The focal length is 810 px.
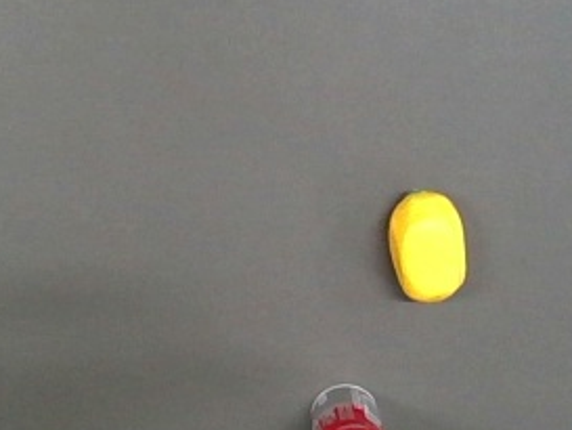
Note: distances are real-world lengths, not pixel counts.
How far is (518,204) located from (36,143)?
0.355m

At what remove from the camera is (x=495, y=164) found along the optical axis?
596 millimetres

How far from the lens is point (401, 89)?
58.1cm

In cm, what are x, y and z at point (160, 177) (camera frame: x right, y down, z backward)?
(-9.2, -2.8, -58.6)

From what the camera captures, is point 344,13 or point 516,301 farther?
point 516,301

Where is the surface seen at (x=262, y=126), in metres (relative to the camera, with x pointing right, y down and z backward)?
(-0.017, -0.063, -0.582)

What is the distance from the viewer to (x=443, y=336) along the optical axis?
62.3 cm

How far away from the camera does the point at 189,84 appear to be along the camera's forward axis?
1.880ft

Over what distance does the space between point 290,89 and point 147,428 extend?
28.4 cm

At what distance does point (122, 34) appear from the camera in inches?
22.17

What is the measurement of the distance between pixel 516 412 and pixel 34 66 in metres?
0.449

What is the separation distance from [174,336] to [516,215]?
0.890 ft

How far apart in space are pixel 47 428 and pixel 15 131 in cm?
23.3

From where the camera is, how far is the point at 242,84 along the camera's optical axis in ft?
1.886

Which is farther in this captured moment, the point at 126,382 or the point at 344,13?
the point at 126,382

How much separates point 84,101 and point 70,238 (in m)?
0.101

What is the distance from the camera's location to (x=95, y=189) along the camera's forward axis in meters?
0.585

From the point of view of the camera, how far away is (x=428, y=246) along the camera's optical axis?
1.853 feet

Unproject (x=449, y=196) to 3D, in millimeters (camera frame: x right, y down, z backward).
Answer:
(120, -14, -599)

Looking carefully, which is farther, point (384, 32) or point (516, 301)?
point (516, 301)

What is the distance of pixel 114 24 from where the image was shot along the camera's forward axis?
1.842ft
